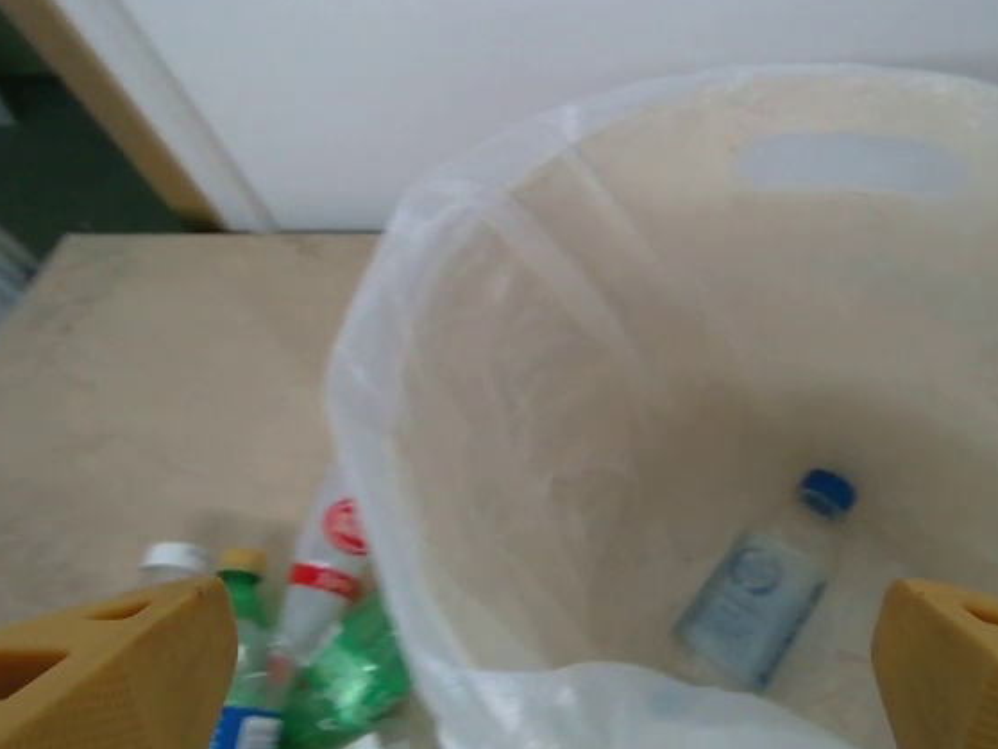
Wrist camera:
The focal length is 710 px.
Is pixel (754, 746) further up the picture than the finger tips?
no

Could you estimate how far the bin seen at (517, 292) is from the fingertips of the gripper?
7.7 inches

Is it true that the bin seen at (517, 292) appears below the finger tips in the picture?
no

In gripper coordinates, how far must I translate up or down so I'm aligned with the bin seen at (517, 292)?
down by 1.2 inches

